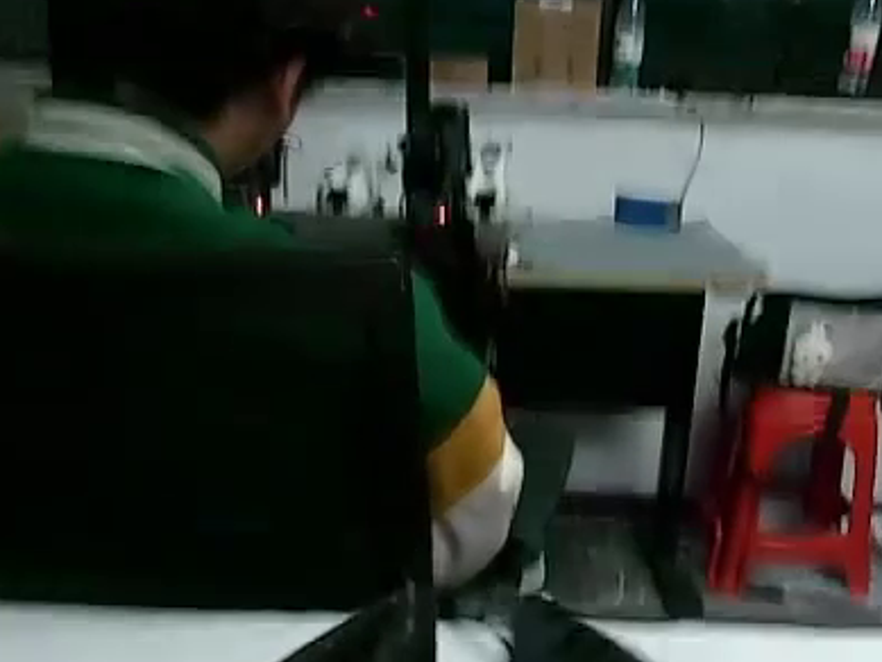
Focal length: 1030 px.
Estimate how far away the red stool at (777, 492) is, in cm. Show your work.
True span ≈ 26.7 cm
Opposite edges: (719, 489), (871, 497)
Span in the image = √((871 − 719)² + (497 − 489)²) = 152 px
Depth = focal length × true span / span in the image = 1030 × 26.7 / 152 = 180.9 cm
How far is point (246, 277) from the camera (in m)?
0.593
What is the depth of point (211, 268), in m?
0.604
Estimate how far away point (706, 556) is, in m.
2.003
